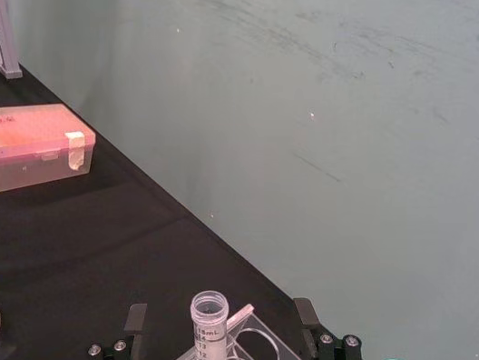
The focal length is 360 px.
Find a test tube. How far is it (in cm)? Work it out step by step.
Position in the image: (209, 309)
Opposite edges: (195, 338), (226, 338)
Size in pixels = 226 - 195 = 31 px
Real size ≈ 1.5 cm
Distance from the camera = focal length × real size / size in pixels = 360 × 1.5 / 31 = 17.4 cm
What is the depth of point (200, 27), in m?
0.791
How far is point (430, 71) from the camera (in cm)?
52.6
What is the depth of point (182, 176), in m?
0.957
